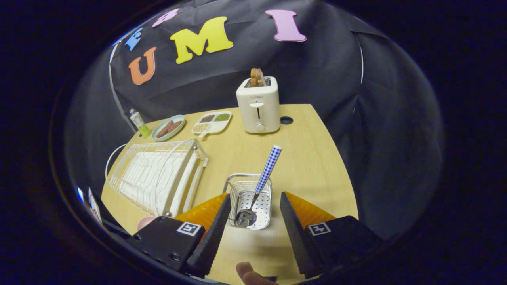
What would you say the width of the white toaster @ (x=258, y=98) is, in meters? I'd put it at 0.112 m.
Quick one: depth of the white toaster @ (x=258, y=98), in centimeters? Somewhere near 31.3 cm.
